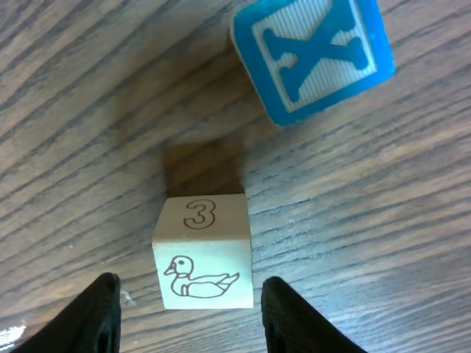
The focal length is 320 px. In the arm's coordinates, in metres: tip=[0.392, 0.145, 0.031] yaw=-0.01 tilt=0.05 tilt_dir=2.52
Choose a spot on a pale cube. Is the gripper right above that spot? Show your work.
Pale cube: at (201, 249)
Where the gripper would land: (200, 277)
Offset right in the picture ≈ 0.000 m
Offset up in the picture ≈ 0.011 m
Picture right, in the arm's axes = (cos(yaw), sin(yaw)) = (cos(-0.01), sin(-0.01)) = (1.000, -0.010)
Picture up, in the arm's axes = (-sin(yaw), cos(yaw)) = (0.010, 1.000)
Move = offset right * picture right + offset up * picture up = 0.000 * (1.000, -0.010) + 0.011 * (0.010, 1.000) = (0.000, 0.011) m
New position = tip + move = (0.392, 0.145) + (0.000, 0.011) = (0.392, 0.156) m
Distance to move = sqrt(0.000^2 + 0.011^2) = 0.011 m
Lined up (within 0.02 m)? 0.011 < 0.02, so yes
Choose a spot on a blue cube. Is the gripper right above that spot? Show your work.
Blue cube: at (313, 53)
Where the gripper would land: (200, 277)
Offset right in the picture ≈ 0.025 m
Offset up in the picture ≈ 0.066 m
Picture right, in the arm's axes = (cos(yaw), sin(yaw)) = (cos(-0.01), sin(-0.01)) = (1.000, -0.010)
Picture up, in the arm's axes = (-sin(yaw), cos(yaw)) = (0.010, 1.000)
Move = offset right * picture right + offset up * picture up = 0.025 * (1.000, -0.010) + 0.066 * (0.010, 1.000) = (0.026, 0.066) m
New position = tip + move = (0.392, 0.145) + (0.026, 0.066) = (0.418, 0.211) m
Distance to move = sqrt(0.026^2 + 0.066^2) = 0.071 m
Lined up (within 0.02 m)? 0.071 >= 0.02, so no
